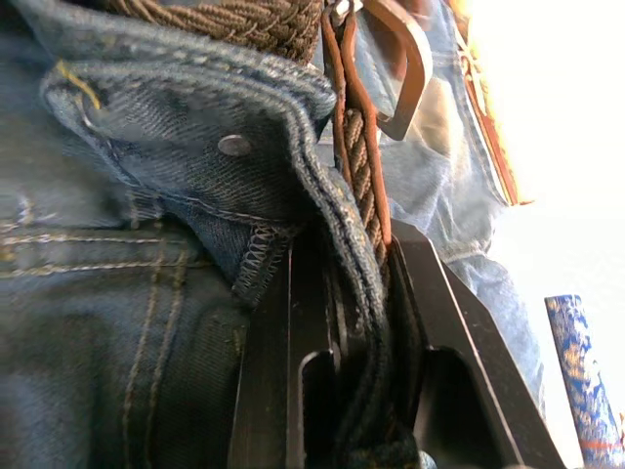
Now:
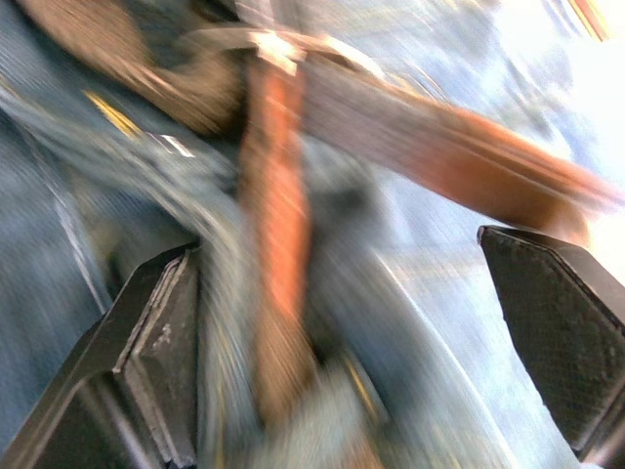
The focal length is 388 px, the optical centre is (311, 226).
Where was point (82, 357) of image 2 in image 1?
on the gripper
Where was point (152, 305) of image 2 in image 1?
moved
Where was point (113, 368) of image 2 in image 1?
on the gripper
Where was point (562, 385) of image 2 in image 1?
on the gripper
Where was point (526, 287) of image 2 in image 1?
on the gripper
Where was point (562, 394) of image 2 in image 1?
on the gripper
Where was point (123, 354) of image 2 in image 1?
on the gripper
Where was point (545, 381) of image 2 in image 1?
on the gripper
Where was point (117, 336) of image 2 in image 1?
on the gripper
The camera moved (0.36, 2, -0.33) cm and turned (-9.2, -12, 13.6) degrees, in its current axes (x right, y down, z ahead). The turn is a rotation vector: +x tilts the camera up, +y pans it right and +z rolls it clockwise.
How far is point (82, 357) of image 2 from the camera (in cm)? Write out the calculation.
Same point in image 1: it moves with the camera, so can't triangulate
Depth by eye ≈ 5.8 cm
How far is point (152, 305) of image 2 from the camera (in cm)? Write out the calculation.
Same point in image 1: it moved, so can't triangulate
Depth by eye ≈ 6.7 cm
